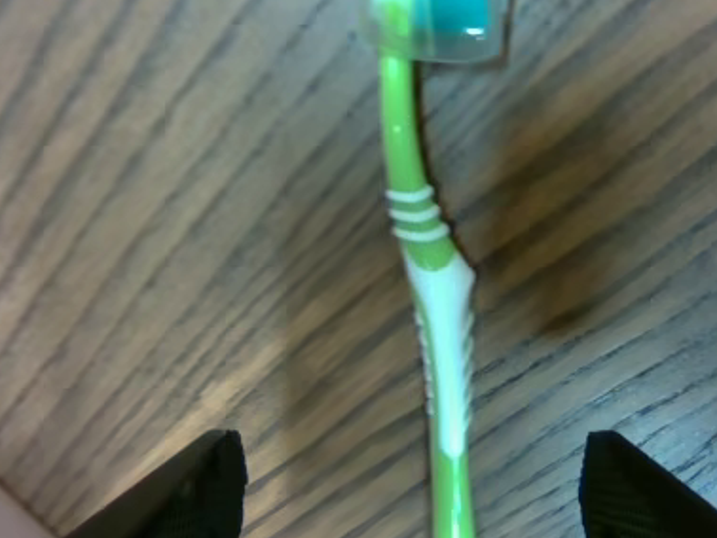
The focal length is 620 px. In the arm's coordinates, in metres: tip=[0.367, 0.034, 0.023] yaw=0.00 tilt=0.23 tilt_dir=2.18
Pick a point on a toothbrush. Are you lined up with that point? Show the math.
Toothbrush: at (427, 283)
Spot straight below the gripper: (421, 381)
Error right in the picture ≈ 0.001 m
Error up in the picture ≈ 0.021 m
Picture right, in the arm's axes = (cos(yaw), sin(yaw)) = (cos(0.00), sin(0.00)) = (1.000, 0.000)
Picture up, in the arm's axes = (-sin(yaw), cos(yaw)) = (0.000, 1.000)
Move = error right * picture right + error up * picture up = 0.001 * (1.000, 0.000) + 0.021 * (0.000, 1.000) = (0.001, 0.021) m
Goal = tip + move = (0.367, 0.034) + (0.001, 0.021) = (0.368, 0.055) m
Distance to move = sqrt(0.001^2 + 0.021^2) = 0.021 m
Lined up (within 0.02 m)? 0.021 >= 0.02, so no
